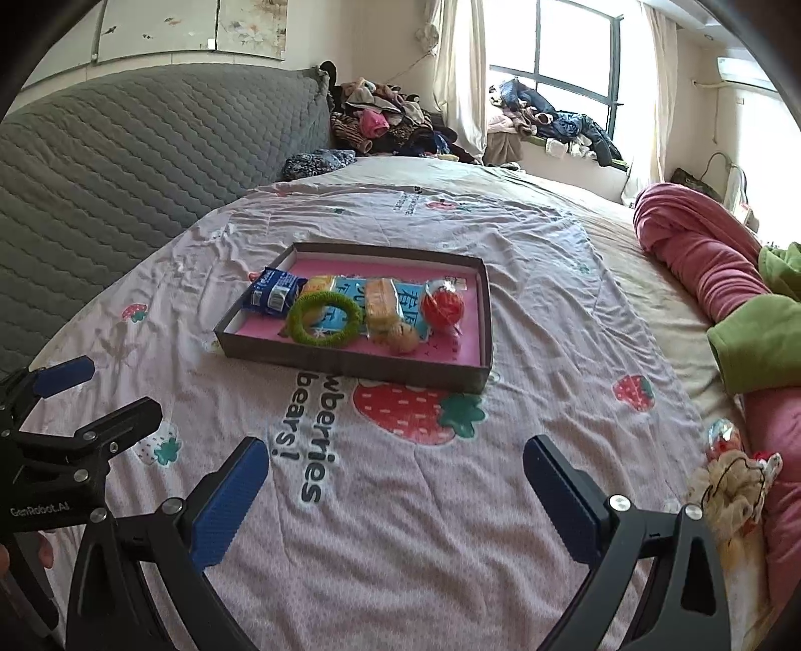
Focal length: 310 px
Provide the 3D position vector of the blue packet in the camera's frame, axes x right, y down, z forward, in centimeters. (-15.3, -7.5, 36.2)
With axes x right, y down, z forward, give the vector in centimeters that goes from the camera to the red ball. (4.7, -4.5, 31.4)
